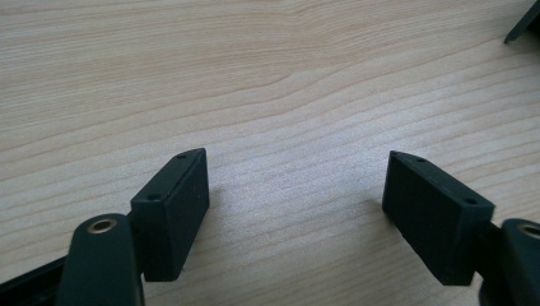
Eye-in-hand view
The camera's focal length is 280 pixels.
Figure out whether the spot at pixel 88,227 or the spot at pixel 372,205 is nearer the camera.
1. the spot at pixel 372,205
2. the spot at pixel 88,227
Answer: 2
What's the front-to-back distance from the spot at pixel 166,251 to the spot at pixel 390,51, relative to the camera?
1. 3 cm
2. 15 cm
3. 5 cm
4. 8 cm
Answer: 4
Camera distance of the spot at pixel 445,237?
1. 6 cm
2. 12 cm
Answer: 1
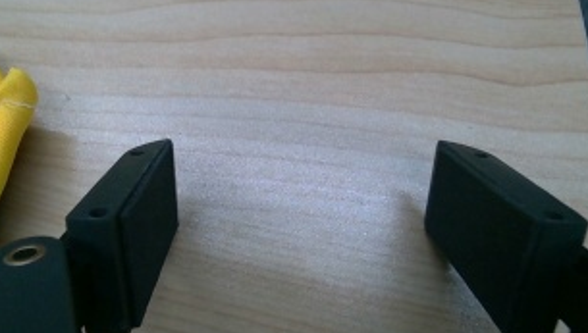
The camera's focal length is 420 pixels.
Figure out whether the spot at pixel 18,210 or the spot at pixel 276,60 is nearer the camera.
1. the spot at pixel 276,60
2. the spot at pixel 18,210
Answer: 2
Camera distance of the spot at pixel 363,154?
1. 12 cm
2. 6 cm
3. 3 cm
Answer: 1
